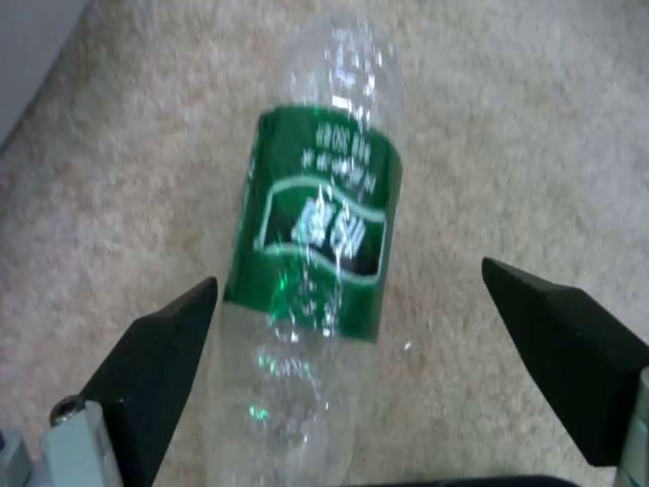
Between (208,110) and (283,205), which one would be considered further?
(208,110)

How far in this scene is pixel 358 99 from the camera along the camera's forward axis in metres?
0.114

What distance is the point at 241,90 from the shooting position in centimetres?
16.8

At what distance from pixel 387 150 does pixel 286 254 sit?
4.5 cm

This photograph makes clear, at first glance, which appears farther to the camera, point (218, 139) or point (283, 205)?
point (218, 139)

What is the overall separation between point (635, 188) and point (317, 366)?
228mm

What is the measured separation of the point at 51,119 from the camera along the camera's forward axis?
0.486ft

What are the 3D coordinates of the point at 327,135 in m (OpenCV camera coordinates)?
(0.001, -0.025, 0.106)

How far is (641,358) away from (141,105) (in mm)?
190

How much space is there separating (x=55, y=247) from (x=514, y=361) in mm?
215

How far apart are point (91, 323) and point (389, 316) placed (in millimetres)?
129

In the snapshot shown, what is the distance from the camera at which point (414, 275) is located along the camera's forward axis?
16.6cm

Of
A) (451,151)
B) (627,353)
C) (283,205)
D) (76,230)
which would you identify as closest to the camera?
(627,353)

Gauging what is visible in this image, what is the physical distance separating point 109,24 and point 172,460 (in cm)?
15.5

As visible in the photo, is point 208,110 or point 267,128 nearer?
point 267,128

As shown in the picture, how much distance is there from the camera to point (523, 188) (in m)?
0.189

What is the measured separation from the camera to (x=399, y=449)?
148 mm

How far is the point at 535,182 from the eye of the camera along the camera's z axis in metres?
0.192

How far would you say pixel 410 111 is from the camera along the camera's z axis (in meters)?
0.185

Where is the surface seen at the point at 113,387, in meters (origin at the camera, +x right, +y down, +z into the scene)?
(-0.047, 0.025, 0.074)

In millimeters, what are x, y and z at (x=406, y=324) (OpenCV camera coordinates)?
(40, 30, 160)

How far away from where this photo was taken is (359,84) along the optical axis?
115mm

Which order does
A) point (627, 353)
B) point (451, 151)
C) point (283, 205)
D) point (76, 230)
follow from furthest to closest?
point (451, 151) → point (76, 230) → point (283, 205) → point (627, 353)
